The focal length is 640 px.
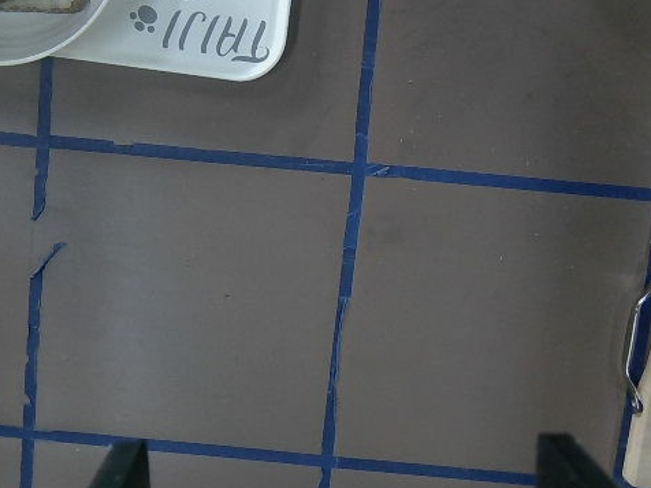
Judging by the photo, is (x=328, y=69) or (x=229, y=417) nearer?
(x=328, y=69)

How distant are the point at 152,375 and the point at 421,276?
0.228 metres

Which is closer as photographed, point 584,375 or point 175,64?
point 175,64

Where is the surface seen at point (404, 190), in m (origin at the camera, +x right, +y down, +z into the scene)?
(0.060, -0.041, 0.493)

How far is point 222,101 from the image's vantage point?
1.564 feet

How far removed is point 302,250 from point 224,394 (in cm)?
13.2

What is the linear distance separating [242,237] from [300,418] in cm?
15.5

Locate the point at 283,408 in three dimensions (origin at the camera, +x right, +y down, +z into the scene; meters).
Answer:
(-0.034, 0.132, 0.515)

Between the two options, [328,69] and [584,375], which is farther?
[584,375]

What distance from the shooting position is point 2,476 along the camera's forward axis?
1.691 ft

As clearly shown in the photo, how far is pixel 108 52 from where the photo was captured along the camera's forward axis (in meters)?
0.467

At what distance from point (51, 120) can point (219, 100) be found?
0.129 meters

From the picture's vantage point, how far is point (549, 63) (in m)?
0.482

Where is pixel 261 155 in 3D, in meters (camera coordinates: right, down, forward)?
(-0.049, -0.068, 0.484)

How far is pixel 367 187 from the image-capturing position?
49.1 centimetres

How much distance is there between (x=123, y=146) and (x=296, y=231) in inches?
5.79

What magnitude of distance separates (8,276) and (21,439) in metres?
0.136

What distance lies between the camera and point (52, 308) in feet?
1.611

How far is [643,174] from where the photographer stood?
1.630 ft

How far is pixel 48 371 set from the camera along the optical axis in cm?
50.1

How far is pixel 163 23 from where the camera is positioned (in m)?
0.467
